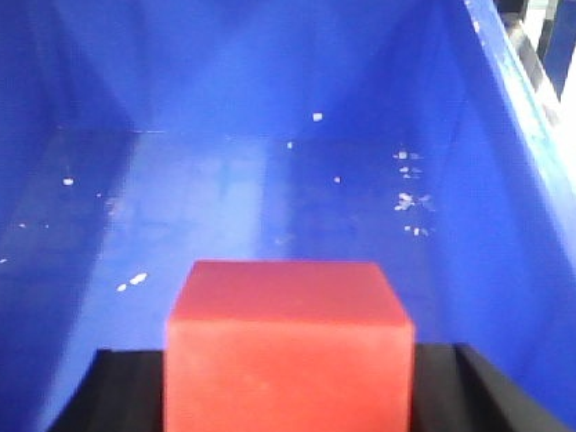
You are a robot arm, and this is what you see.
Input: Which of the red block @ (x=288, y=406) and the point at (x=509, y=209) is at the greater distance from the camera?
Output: I'd go with the point at (x=509, y=209).
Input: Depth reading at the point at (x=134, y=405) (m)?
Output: Depth: 0.096 m.
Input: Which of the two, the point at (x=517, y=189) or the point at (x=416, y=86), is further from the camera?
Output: The point at (x=416, y=86).
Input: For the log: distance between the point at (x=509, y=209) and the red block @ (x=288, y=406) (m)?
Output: About 0.272 m.
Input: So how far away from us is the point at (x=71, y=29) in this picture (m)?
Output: Close to 0.545 m.
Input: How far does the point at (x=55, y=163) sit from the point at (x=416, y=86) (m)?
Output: Estimated: 0.303 m.
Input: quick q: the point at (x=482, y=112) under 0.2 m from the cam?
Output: no
